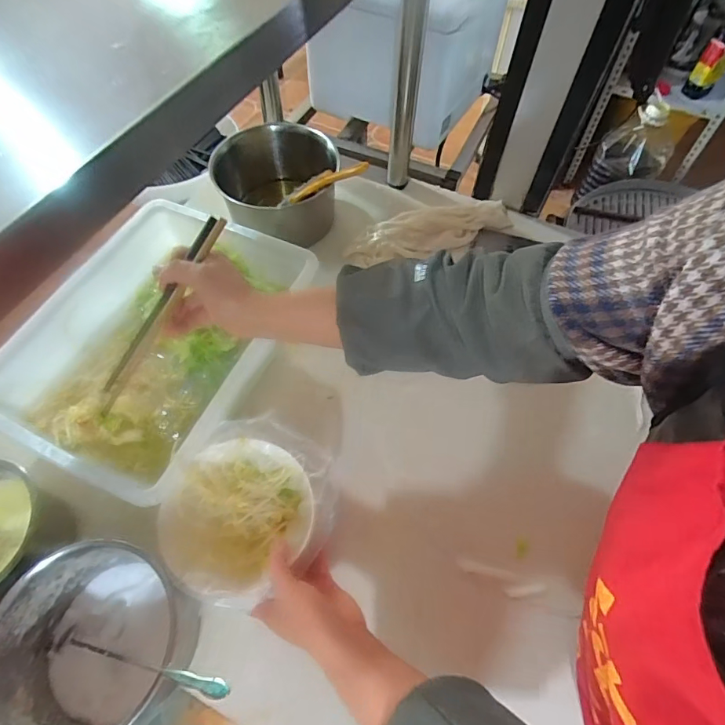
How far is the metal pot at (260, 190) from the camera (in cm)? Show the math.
Edge pixels: (207, 166), (340, 166)
Real size ≈ 21.1 cm
Apparent size = 340 - 207 = 133 px
Focal length ≈ 460 px
Distance from the camera = focal length × real size / apparent size = 460 × 21.1 / 133 = 73.0 cm
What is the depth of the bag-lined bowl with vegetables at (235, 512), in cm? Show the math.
Edge pixels: (314, 442), (179, 585)
Real size ≈ 20.4 cm
Apparent size = √((314 - 179)² + (585 - 442)²) = 197 px
Distance from the camera = focal length × real size / apparent size = 460 × 20.4 / 197 = 47.6 cm
